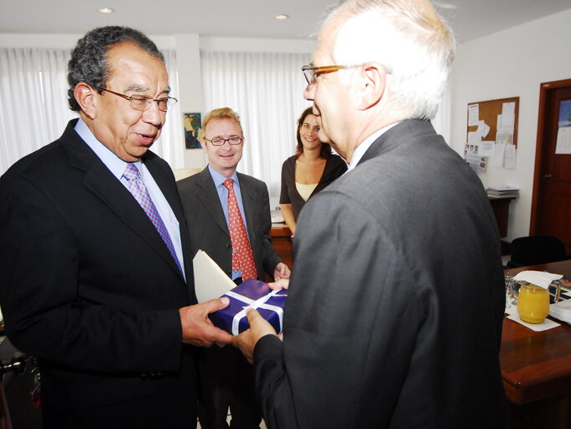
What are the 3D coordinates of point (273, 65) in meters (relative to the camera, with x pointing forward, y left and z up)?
(5.88, 0.18, 2.33)

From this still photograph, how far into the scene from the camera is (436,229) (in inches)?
24.0

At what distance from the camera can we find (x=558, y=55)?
4.68 metres

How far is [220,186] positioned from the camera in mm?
2042

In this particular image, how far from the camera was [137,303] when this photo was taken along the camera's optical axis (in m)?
1.07

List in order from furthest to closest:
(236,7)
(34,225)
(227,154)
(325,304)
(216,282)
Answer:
(236,7)
(227,154)
(216,282)
(34,225)
(325,304)

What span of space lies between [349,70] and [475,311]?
518mm

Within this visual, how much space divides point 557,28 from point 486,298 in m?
5.60

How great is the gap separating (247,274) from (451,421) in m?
1.39

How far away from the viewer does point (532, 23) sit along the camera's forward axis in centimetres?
496

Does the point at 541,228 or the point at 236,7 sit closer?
the point at 236,7

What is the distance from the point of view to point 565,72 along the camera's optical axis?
462 centimetres

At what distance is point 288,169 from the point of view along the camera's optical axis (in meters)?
3.15

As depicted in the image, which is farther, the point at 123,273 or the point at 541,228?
the point at 541,228

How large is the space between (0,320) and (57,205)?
5.10 feet

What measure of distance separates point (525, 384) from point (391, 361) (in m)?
0.75

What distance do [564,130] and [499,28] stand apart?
5.72 feet

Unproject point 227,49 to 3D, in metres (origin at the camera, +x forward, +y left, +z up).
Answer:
(5.68, 0.87, 2.49)

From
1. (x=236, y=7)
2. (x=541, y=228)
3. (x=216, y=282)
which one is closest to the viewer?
(x=216, y=282)

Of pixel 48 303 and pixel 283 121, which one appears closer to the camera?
pixel 48 303

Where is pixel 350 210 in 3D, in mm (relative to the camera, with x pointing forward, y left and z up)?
(575, -100, 6)

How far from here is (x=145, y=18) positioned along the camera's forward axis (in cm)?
456

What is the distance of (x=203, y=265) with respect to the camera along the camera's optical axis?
1257 millimetres
